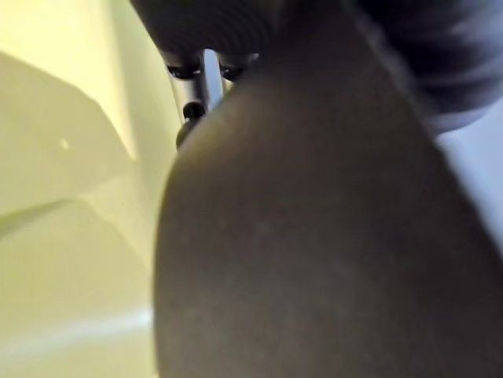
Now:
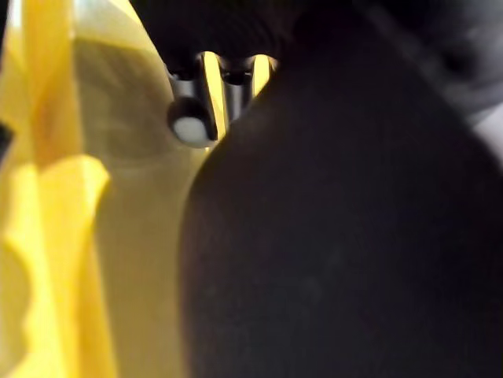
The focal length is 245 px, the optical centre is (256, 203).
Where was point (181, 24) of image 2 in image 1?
moved
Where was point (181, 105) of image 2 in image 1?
moved
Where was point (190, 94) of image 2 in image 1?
moved
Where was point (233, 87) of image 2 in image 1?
moved
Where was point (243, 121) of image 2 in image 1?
moved
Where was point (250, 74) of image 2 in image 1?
moved
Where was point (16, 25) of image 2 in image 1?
out of view
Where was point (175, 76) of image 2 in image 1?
on the gripper
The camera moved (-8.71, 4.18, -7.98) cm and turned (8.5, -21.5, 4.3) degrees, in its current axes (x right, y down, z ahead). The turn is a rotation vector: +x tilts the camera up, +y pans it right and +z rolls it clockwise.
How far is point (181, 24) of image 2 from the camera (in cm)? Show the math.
Match in image 1: it moved, so can't triangulate
Estimated depth ~ 7.9 cm
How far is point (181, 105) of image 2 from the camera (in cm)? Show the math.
Match in image 1: it moved, so can't triangulate
Estimated depth ~ 12.2 cm
